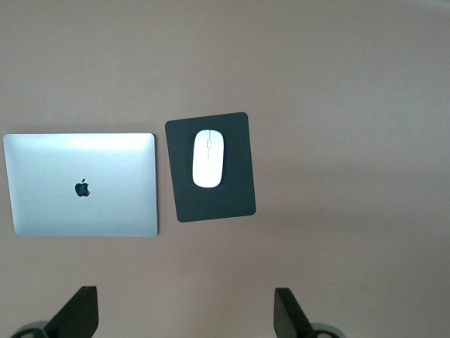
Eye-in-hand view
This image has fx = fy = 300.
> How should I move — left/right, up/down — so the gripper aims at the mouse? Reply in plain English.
Translate 21 millimetres right and 115 millimetres up.
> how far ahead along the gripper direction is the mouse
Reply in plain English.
About 427 millimetres.
